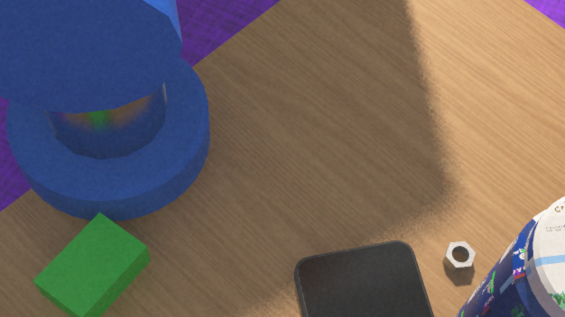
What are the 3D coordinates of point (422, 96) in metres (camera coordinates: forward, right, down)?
(0.512, 0.094, -0.042)

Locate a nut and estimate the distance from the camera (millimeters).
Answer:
(462, 249), 453 millimeters

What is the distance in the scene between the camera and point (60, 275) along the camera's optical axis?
41.7 centimetres

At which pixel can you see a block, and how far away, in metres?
(93, 270), 0.419 metres

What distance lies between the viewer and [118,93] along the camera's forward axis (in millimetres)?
361

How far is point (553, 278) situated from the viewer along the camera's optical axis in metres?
0.297

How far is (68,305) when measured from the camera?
40.8 centimetres

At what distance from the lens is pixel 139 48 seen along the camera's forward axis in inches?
13.20

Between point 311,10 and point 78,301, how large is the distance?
25.9cm

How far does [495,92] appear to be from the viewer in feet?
1.696

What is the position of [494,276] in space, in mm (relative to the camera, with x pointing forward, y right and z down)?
(349, 98, 55)

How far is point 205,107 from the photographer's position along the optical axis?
18.10 inches

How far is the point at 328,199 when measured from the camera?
0.470 m
